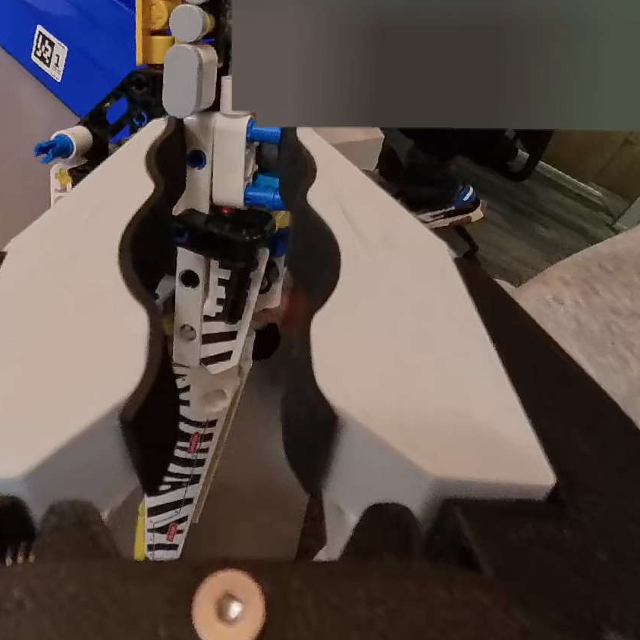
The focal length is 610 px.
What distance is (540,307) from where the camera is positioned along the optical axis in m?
0.268

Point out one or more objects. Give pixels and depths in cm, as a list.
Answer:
- lego helicopter (205, 254): 14.5 cm

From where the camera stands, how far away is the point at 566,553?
6.8cm

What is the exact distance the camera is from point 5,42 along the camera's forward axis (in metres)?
0.439

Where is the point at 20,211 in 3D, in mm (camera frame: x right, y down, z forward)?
(-176, -65, 328)

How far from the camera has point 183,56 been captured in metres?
0.124

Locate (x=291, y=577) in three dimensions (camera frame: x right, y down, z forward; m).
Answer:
(-0.003, 0.021, 0.058)

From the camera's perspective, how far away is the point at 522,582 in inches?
2.56

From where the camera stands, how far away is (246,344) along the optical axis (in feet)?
0.569

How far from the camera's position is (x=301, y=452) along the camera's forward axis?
0.085m

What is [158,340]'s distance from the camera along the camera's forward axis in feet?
0.260
